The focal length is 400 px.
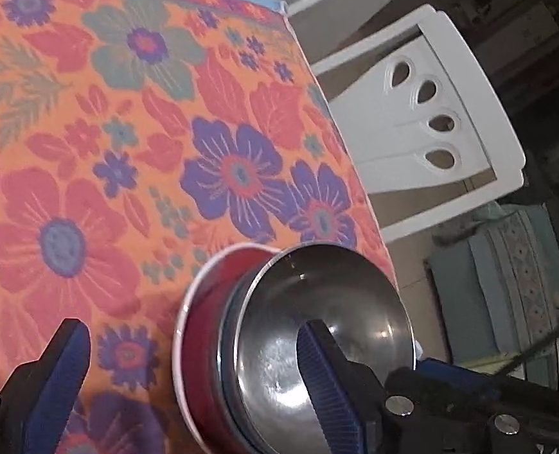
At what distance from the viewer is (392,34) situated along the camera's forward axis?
670 millimetres

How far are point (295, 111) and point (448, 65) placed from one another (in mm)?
390

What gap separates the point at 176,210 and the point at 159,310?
0.075m

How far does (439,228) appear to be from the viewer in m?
2.282

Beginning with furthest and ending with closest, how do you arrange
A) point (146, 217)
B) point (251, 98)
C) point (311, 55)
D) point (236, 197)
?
point (311, 55), point (251, 98), point (236, 197), point (146, 217)

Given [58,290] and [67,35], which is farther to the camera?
[67,35]

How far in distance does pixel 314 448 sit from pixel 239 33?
1.355 feet

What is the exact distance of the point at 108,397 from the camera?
0.200 m

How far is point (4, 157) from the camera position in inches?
7.98

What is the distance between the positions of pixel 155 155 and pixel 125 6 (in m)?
0.171

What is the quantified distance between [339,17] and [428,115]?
3.611 ft

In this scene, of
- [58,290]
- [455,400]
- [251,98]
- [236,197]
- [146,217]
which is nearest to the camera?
[455,400]

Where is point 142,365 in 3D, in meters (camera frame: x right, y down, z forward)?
(-0.081, 0.086, 0.221)

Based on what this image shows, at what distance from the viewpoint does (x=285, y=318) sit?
194 millimetres

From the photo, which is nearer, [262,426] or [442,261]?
[262,426]

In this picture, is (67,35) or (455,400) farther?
(67,35)

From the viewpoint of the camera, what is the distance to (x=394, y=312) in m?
0.222

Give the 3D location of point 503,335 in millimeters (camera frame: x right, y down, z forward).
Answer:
(1138, 517, 1683)

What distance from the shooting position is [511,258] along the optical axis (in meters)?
1.671

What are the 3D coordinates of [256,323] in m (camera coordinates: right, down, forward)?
(-0.010, 0.045, 0.182)

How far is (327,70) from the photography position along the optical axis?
2.407ft

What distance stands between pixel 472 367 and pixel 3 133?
7.078 ft

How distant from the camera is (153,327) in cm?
23.5
